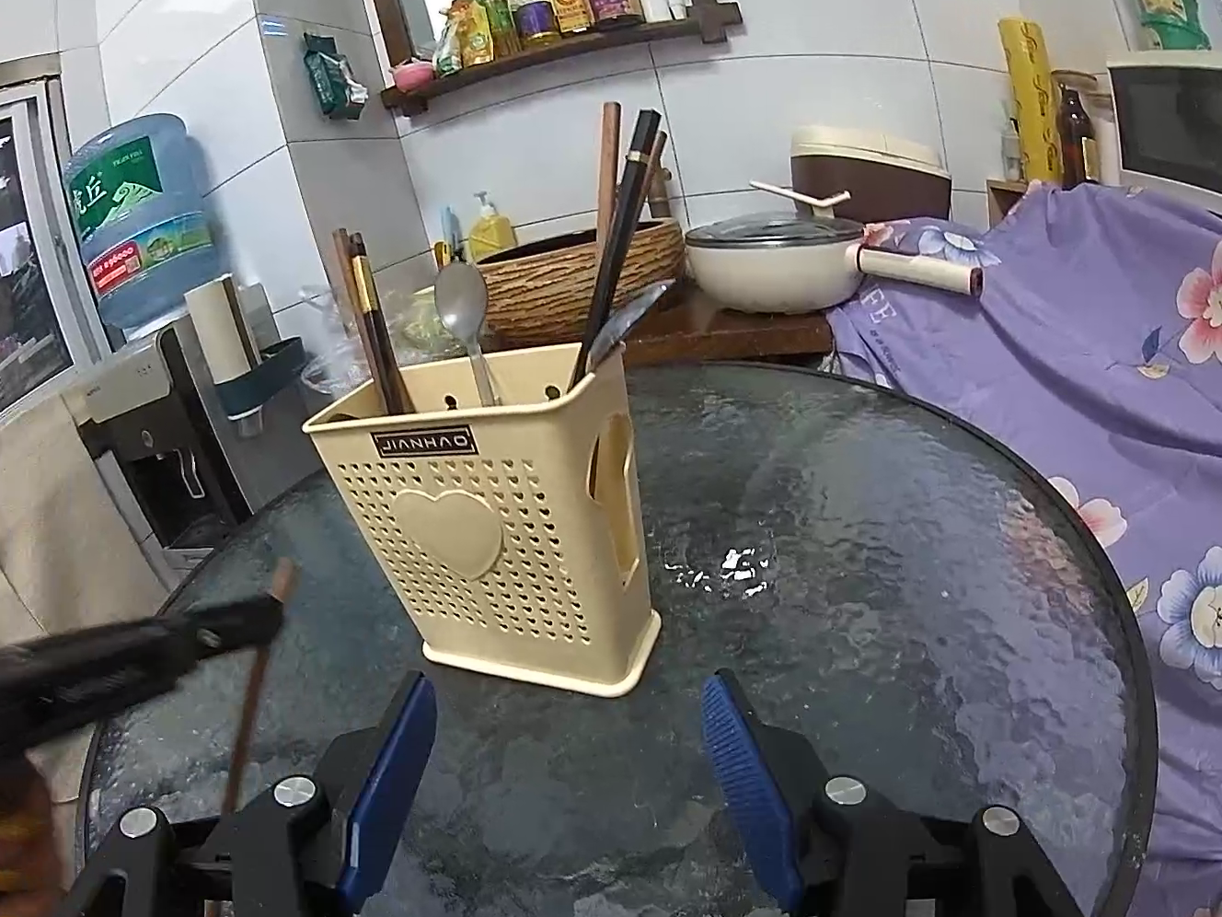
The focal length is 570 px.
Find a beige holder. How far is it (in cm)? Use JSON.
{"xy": [502, 522], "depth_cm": 22.9}
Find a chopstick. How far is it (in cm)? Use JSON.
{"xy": [610, 139], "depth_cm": 19.9}
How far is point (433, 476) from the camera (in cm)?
22.8
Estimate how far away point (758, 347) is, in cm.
73.4
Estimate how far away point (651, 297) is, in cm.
19.4
